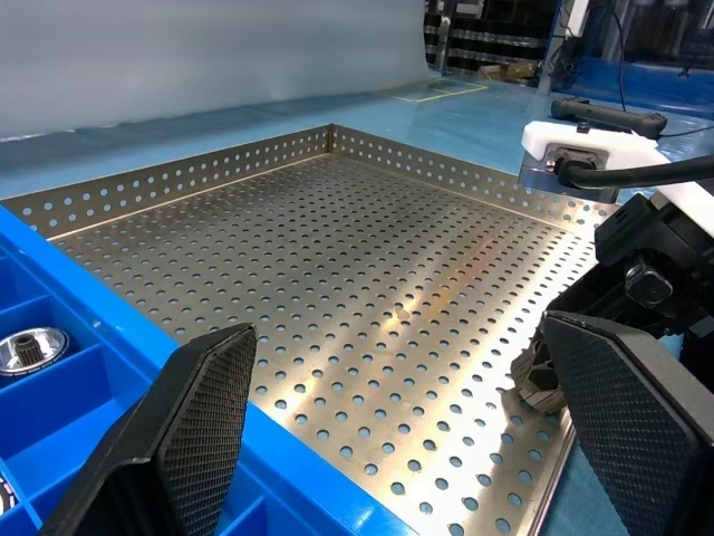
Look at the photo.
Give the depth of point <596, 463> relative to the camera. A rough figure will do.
About 0.08 meters
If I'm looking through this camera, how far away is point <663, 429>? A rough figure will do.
About 0.06 meters
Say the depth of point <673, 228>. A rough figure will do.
About 0.17 meters
